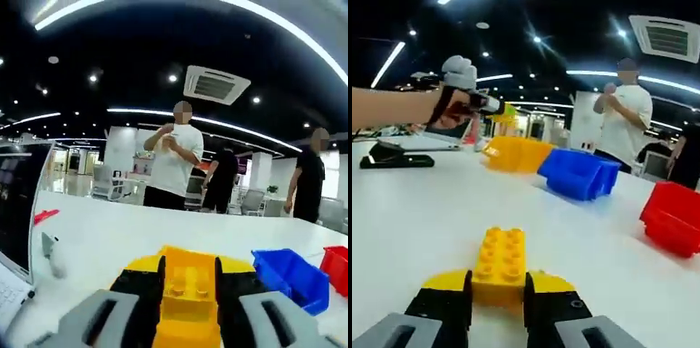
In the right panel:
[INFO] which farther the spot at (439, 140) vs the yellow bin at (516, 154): the spot at (439, 140)
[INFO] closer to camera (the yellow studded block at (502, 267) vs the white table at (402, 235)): the yellow studded block
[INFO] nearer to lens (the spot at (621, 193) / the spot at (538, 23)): the spot at (621, 193)
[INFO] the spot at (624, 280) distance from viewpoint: 0.138 m
